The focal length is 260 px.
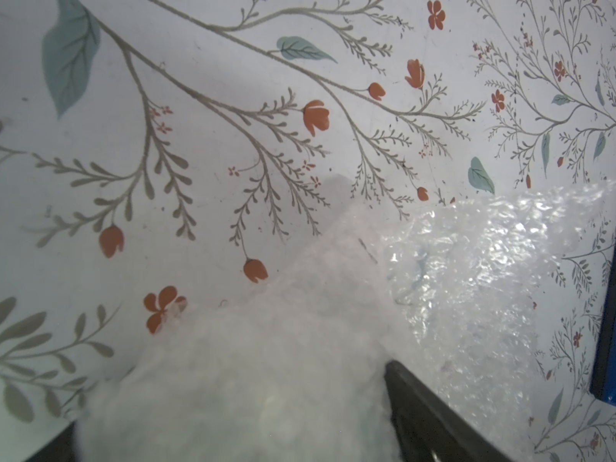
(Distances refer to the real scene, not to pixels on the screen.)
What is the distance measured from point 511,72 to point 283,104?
0.570 feet

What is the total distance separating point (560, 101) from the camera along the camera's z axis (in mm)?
222

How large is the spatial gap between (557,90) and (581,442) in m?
0.264

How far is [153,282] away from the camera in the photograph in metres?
0.092

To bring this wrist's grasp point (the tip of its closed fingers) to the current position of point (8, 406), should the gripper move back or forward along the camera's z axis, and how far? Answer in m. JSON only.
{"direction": "back", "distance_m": 0.023}

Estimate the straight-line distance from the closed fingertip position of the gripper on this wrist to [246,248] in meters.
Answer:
0.048

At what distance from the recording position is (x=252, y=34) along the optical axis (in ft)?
0.359

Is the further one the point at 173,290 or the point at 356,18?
the point at 356,18

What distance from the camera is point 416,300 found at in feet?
0.526

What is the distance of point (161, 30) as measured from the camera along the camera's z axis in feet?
0.304

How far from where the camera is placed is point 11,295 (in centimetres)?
7.2

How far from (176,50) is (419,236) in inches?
5.93

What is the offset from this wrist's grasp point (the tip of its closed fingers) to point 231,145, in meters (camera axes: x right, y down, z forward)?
(-0.021, -0.084, 0.011)

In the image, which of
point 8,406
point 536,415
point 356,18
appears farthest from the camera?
point 536,415

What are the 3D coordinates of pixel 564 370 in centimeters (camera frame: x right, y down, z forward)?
(19.8, 10.2, 23.0)

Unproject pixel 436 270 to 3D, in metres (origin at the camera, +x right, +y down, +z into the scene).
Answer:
(0.076, 0.022, 0.167)

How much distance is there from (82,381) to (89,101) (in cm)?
9.2

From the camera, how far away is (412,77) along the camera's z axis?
0.153 meters

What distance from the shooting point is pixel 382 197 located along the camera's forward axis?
145 mm

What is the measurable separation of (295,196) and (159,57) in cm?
7.5

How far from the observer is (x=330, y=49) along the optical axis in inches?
5.04

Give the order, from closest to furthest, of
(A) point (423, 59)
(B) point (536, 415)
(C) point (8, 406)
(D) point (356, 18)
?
(C) point (8, 406)
(D) point (356, 18)
(A) point (423, 59)
(B) point (536, 415)

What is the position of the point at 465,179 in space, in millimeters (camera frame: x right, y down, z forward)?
(97, -30, 175)

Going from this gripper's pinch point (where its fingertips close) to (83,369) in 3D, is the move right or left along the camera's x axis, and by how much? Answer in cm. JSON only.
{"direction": "left", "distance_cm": 6.6}

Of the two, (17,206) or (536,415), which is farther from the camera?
(536,415)

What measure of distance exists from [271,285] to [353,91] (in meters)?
0.100
